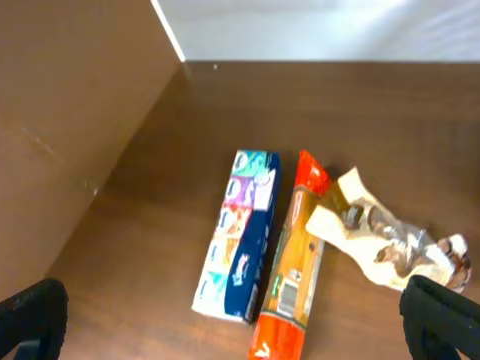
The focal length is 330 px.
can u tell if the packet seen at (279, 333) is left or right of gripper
Right
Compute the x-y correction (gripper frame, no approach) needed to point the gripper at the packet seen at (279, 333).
4 centimeters to the right, then 26 centimeters down
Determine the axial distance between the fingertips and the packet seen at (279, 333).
19 centimeters
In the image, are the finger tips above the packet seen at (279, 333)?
Yes
